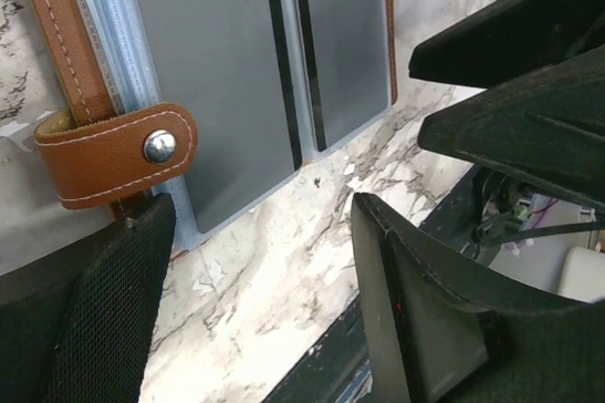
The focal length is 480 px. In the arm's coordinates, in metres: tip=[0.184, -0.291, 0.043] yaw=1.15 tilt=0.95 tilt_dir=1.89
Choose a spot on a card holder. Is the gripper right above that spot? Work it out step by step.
Card holder: pixel (227, 10)
Going straight down, the gripper lands at: (220, 186)
Offset right in the image ≈ 0.005 m
Offset up in the image ≈ 0.057 m
Image right, in the arm's axes = (cos(yaw), sin(yaw)) = (cos(1.15), sin(1.15)) = (0.408, 0.913)
Image up, in the arm's axes = (-sin(yaw), cos(yaw)) = (-0.913, 0.408)
Move = offset right · image right + offset up · image up = 0.005 · (0.408, 0.913) + 0.057 · (-0.913, 0.408) = (-0.050, 0.028) m
New position = tip + move = (0.184, -0.291) + (-0.050, 0.028) = (0.134, -0.263) m
Length of the move = √((-0.050)² + 0.028²) = 0.057 m
Lined up (within 0.02 m)? 0.057 ≥ 0.02, so no
